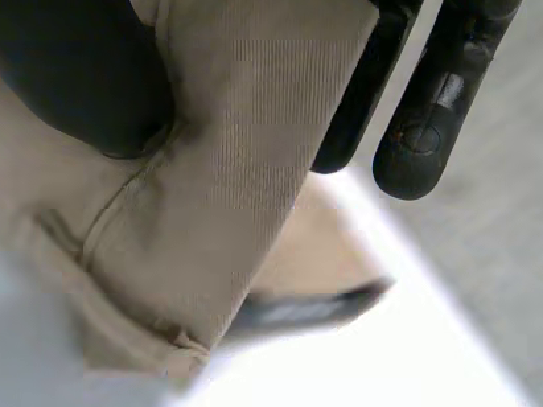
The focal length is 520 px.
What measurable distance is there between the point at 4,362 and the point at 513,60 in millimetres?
483

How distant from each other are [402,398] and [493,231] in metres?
0.21

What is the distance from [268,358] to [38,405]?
5.57 inches

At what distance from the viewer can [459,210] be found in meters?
0.53

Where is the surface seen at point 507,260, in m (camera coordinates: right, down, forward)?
(0.227, 0.055, 0.511)

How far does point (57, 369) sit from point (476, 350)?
446 mm

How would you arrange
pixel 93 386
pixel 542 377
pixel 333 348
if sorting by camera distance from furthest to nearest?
pixel 542 377, pixel 333 348, pixel 93 386

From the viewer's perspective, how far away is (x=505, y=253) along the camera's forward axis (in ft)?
1.68

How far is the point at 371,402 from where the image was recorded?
356mm

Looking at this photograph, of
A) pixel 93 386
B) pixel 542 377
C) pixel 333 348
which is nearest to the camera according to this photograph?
pixel 93 386

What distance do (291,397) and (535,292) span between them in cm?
31.7

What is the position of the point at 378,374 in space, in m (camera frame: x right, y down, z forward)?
(0.077, 0.123, 0.382)

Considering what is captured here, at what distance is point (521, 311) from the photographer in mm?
510

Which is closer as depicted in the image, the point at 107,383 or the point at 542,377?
the point at 107,383

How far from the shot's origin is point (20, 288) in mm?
206

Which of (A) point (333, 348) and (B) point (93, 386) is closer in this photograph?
(B) point (93, 386)

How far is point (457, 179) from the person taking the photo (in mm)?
523

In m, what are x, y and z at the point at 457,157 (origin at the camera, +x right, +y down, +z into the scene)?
(0.184, -0.045, 0.521)

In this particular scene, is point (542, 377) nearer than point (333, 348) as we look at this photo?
No

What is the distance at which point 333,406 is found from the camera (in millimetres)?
320

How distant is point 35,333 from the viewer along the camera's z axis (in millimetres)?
200

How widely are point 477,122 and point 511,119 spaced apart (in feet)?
0.10

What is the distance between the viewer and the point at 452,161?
0.52m
